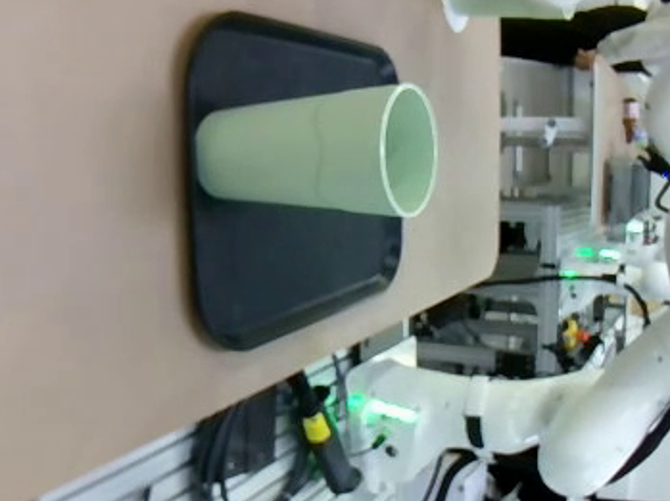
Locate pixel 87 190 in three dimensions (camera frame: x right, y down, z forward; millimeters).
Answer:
(-155, -39, 421)

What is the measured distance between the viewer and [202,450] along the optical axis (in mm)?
738

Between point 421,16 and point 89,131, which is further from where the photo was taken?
point 421,16

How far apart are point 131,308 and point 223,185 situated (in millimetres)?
110

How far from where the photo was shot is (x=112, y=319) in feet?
1.46

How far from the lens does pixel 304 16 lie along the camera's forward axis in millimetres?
618

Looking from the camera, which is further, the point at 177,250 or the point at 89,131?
the point at 177,250

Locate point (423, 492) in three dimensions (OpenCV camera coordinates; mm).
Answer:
(167, 468, 1294)

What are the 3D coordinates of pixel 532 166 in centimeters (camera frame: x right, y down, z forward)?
(116.4, -51.3, 402.8)

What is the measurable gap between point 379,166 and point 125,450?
0.26 meters

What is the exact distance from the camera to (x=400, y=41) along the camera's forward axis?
78.8 centimetres

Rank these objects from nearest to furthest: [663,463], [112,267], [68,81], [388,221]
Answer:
[68,81], [112,267], [388,221], [663,463]

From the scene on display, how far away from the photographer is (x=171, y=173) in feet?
1.60

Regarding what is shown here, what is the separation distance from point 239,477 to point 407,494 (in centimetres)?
53.3

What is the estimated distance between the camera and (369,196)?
0.43 m

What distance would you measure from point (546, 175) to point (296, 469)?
3597 millimetres

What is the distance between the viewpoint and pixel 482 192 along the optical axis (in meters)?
1.06

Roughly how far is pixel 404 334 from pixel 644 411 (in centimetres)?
44.0

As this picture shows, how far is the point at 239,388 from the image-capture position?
1.849 feet

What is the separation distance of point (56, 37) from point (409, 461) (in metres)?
0.84

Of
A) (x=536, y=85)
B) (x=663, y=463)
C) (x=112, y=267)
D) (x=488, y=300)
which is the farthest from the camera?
(x=536, y=85)

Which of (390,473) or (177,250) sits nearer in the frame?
(177,250)

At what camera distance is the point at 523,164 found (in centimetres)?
389.4
